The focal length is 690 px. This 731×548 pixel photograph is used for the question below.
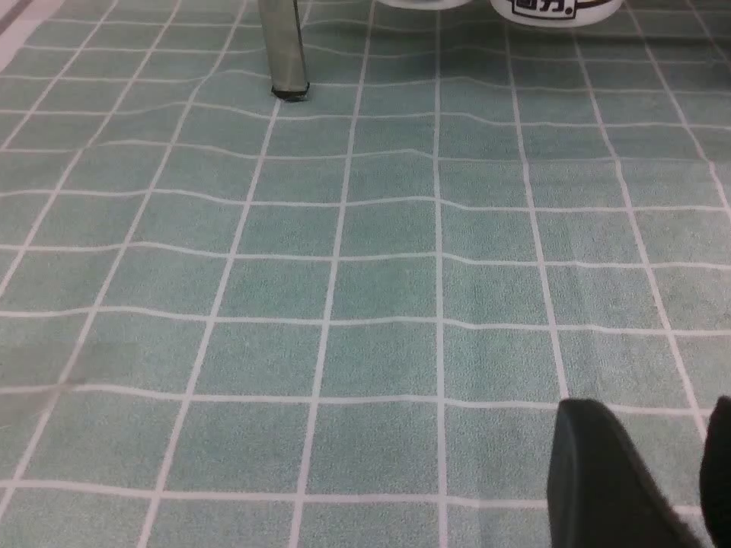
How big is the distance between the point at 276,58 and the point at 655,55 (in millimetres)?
263

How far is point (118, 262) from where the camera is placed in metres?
0.336

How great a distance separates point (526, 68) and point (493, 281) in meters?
0.219

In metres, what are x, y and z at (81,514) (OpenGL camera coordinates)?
(-0.096, -0.082, -0.238)

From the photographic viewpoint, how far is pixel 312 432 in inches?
10.17

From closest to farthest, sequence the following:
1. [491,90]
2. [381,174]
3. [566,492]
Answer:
[566,492] < [381,174] < [491,90]

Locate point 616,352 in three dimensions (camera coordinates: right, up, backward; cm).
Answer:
(10.3, -3.3, -28.0)

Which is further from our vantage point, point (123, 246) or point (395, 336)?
point (123, 246)

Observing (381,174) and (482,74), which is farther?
(482,74)

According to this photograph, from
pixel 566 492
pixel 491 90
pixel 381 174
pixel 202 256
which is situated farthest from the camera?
pixel 491 90

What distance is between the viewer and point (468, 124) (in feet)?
1.370

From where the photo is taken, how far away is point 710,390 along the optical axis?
10.38 inches

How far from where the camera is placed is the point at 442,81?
1.510 feet

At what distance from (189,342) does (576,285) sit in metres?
0.173

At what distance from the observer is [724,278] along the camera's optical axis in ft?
1.015

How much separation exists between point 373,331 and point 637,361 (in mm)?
109

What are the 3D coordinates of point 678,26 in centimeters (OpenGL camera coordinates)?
(23.6, 18.7, -51.4)

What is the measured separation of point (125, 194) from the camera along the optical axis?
377 mm

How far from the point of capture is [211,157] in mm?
400

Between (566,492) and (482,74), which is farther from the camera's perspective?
(482,74)

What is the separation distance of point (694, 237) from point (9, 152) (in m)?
0.380

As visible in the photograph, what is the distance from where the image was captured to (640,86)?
44.6 centimetres

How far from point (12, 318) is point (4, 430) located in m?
0.063
